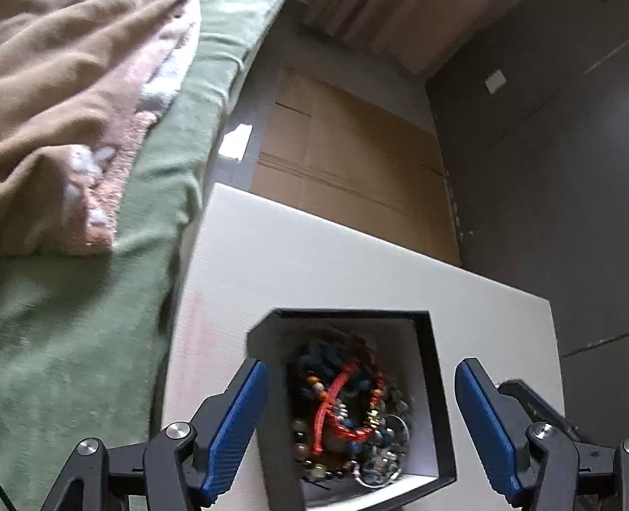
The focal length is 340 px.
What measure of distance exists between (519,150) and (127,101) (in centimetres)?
105.1

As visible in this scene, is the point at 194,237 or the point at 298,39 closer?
the point at 194,237

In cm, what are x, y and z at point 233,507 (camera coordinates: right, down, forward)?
(-5.3, 14.5, 15.3)

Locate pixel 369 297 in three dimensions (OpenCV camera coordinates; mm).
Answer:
(43, 33, 262)

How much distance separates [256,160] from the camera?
857 millimetres

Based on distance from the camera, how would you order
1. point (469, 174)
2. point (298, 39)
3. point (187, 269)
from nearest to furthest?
point (187, 269)
point (469, 174)
point (298, 39)

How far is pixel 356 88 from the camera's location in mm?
1209

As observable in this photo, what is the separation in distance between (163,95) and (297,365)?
245mm

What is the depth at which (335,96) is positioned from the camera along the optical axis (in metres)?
1.12

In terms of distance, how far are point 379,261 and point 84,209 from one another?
22.9 cm

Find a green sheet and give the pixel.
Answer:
(62, 332)

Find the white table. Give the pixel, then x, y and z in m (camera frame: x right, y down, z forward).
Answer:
(302, 272), at (-0.009, 0.013, 0.246)

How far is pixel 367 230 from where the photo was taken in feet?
2.99

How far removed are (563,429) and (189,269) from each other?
0.784 feet

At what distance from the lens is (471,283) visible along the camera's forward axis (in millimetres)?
325

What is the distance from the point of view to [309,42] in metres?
1.22

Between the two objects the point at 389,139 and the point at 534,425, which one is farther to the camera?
the point at 389,139

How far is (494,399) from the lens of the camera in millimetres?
81

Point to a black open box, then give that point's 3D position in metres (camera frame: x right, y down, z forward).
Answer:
[439, 387], at (0.076, 0.082, 0.186)

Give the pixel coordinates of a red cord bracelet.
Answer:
(338, 401)

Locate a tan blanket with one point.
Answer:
(29, 75)

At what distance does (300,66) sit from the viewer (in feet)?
3.67
